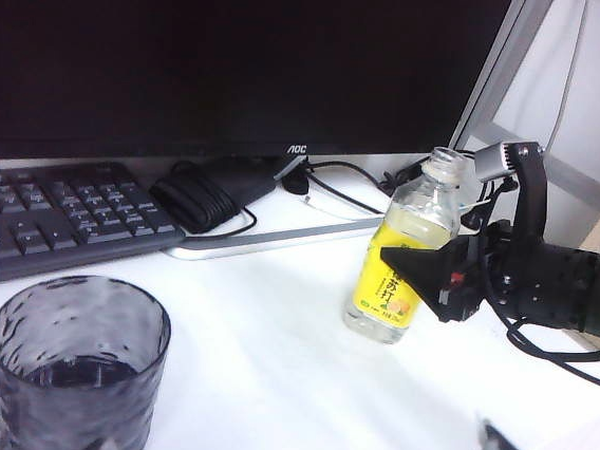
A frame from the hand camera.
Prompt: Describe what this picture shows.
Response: A black robot gripper is at a clear bottle with a yellow label on a white desk, with a dark tinted glass, a black keyboard and an AOC monitor nearby.

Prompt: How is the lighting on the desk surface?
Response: Very bright, nearly washed out

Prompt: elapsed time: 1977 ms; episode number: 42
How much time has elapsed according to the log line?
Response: The elapsed time is 1977 ms.

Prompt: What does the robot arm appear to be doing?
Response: Gripping or handling a bottle

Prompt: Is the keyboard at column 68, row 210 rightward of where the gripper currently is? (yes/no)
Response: no

